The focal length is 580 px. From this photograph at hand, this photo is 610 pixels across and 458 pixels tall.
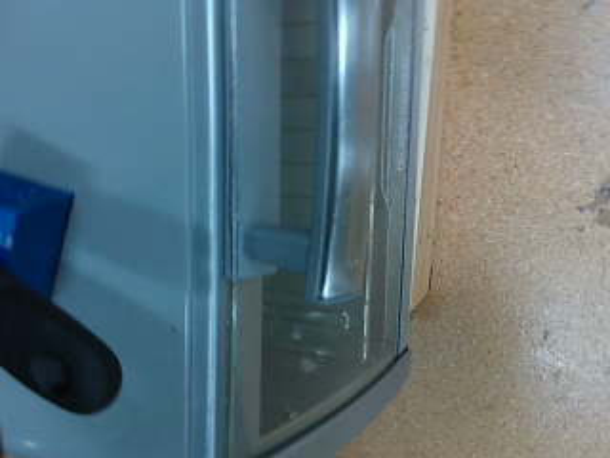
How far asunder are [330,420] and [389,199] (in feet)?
0.43

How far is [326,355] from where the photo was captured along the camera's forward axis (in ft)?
1.05

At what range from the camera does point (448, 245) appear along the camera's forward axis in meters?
0.42

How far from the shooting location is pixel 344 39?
169mm

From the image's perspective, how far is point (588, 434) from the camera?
0.40 meters

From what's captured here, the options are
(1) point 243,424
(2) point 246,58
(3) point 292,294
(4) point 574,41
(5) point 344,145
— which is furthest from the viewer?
(4) point 574,41

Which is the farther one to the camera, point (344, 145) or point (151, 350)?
point (151, 350)

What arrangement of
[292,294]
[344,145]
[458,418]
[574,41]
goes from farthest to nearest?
[458,418] > [574,41] > [292,294] > [344,145]

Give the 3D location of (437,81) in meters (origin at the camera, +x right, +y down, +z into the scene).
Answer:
(0.078, -0.094, 0.374)

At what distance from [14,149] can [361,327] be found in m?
0.19

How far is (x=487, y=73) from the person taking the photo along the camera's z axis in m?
0.40

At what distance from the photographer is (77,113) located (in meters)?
0.22

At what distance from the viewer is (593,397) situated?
39.8cm

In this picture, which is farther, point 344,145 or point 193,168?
point 193,168

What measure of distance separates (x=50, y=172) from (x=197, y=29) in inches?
3.23

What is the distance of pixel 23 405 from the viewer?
0.25 metres

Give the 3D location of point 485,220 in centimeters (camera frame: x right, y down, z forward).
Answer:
(11.9, -0.5, 41.0)

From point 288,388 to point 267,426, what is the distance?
0.134 ft

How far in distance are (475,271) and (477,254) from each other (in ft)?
0.04

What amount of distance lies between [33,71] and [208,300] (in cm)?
11.0

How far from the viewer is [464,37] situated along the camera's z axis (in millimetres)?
401

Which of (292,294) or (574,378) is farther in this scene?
(574,378)

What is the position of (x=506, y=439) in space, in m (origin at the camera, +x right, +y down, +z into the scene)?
(0.137, 0.152, 0.422)
